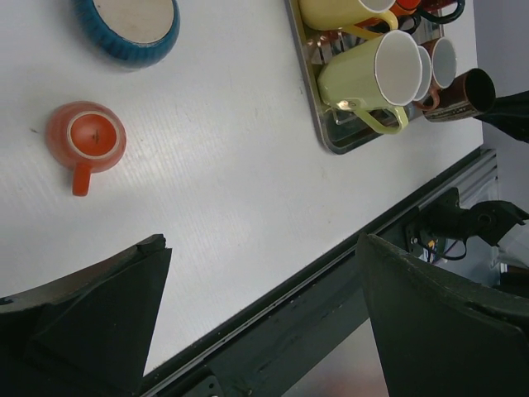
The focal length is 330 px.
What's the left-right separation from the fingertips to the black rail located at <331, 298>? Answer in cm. right by 10.3 centimeters
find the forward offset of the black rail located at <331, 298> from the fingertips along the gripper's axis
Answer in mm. roughly 126 millimeters
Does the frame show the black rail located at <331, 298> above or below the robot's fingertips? below
